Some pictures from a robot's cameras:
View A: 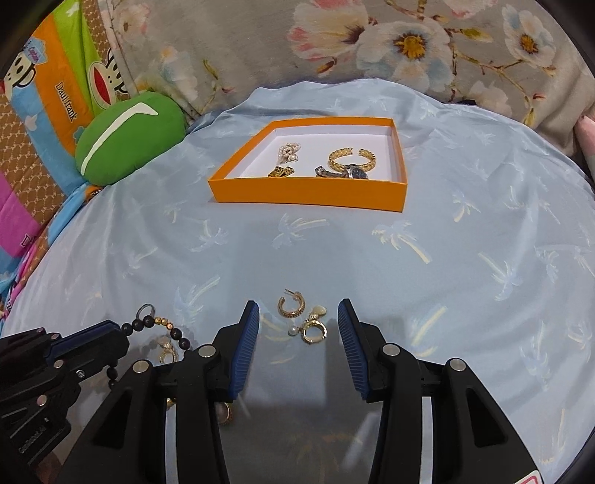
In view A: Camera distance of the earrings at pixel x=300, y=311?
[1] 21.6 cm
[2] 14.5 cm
[2] 14.5 cm
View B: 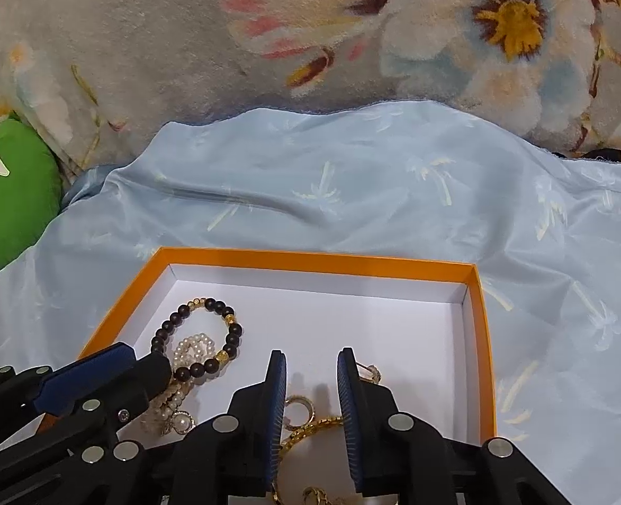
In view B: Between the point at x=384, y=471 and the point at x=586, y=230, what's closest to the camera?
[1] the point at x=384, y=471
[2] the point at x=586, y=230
[1] the point at x=384, y=471
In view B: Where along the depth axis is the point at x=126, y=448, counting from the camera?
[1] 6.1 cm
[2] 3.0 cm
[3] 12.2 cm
[1] 6.1 cm
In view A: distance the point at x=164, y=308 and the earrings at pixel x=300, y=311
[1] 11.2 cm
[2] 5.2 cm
[1] 11.2 cm
